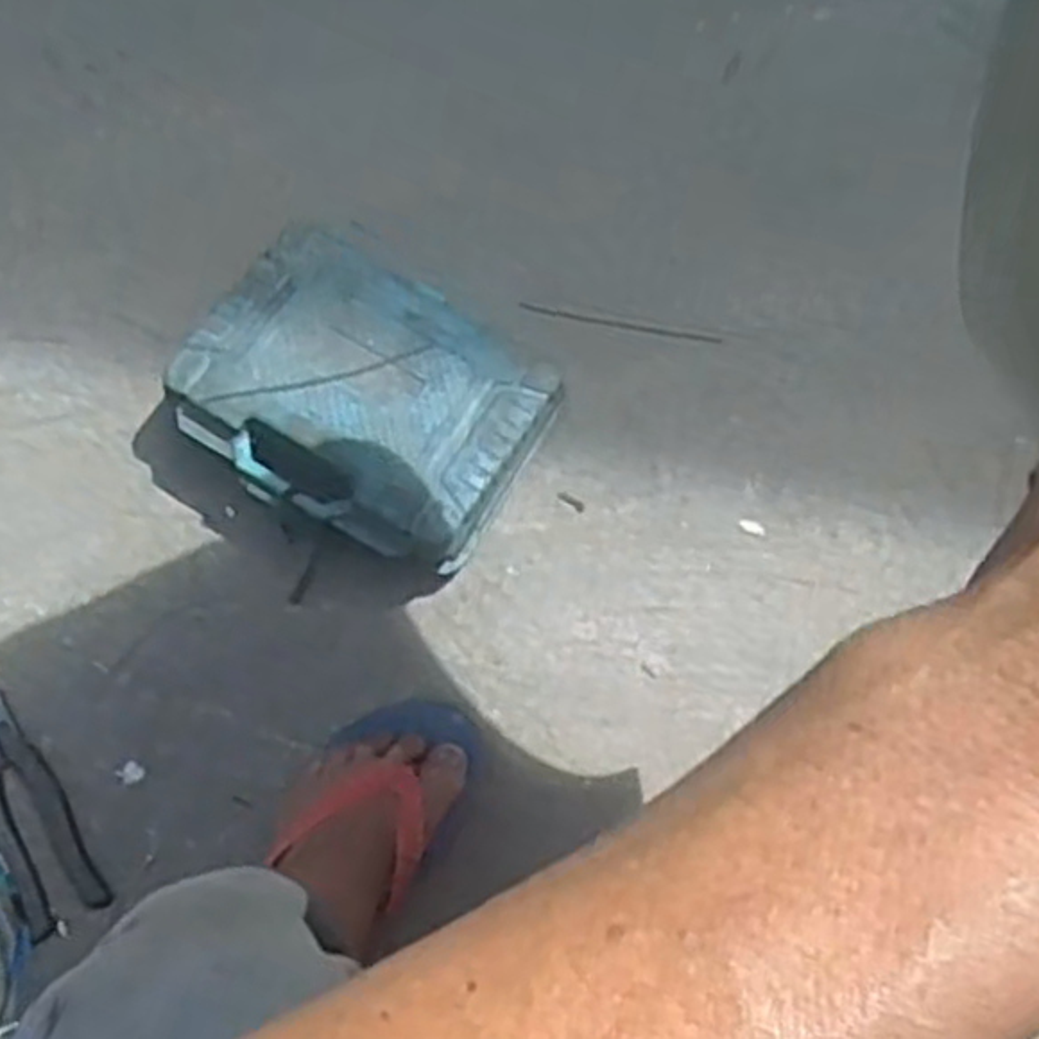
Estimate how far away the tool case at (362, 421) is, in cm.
93.1
